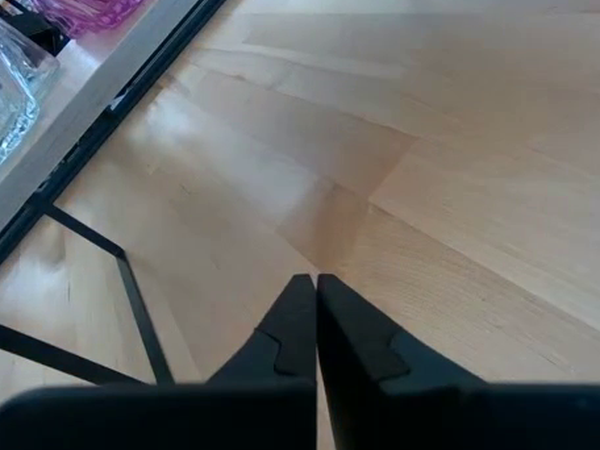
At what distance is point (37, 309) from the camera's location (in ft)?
1.443

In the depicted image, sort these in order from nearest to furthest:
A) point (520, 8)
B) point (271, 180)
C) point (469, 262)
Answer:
point (469, 262), point (520, 8), point (271, 180)

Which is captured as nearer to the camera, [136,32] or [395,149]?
[136,32]

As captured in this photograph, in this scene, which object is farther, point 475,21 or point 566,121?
point 475,21

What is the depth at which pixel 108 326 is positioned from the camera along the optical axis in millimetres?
338

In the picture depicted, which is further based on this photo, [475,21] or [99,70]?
[475,21]

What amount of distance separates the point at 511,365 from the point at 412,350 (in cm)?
11.5

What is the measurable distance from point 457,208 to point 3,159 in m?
0.209

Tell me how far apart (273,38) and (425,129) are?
0.243 meters

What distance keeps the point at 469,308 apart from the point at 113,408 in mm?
169

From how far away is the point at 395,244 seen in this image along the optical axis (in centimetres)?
21.7

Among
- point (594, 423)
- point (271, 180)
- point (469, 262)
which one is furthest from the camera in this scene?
point (271, 180)

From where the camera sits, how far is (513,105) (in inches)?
8.50

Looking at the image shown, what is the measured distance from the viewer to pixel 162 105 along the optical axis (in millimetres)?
522

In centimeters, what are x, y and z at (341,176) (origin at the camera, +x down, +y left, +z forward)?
(-3.0, -2.5, 26.5)

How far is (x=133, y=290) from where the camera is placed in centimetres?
34.3

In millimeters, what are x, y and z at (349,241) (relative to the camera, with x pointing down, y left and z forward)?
(9, -26, 234)

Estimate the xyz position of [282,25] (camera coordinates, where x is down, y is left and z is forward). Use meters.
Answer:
(-0.200, 0.018, 0.425)

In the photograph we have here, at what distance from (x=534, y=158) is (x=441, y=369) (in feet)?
0.542

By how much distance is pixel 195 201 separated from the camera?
1.161ft

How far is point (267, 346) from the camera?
67mm

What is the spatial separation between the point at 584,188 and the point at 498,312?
0.061 m

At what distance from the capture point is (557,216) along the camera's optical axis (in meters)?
0.177
